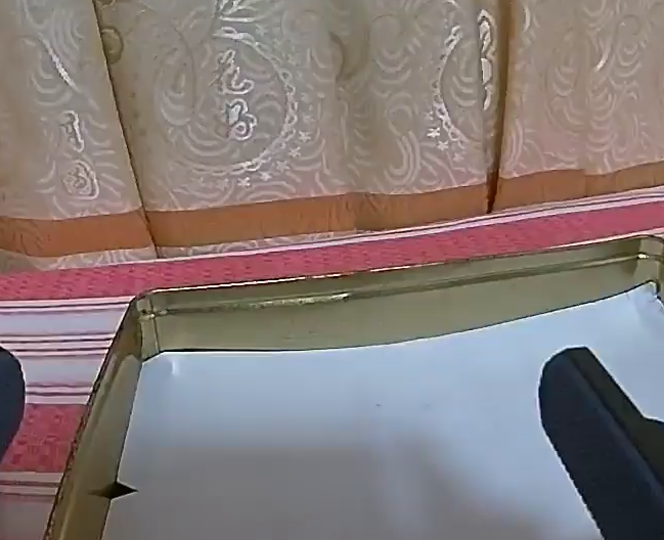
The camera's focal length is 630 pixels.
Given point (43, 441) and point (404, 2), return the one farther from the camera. Looks like point (404, 2).
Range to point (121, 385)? Looks like 262 mm.
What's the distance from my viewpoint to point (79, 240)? Roughly 450 mm from the viewpoint.
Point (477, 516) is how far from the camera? About 222 mm.
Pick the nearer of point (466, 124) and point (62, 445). Should be point (62, 445).
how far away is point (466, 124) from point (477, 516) It's about 324 mm.
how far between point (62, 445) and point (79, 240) 216 mm or so.
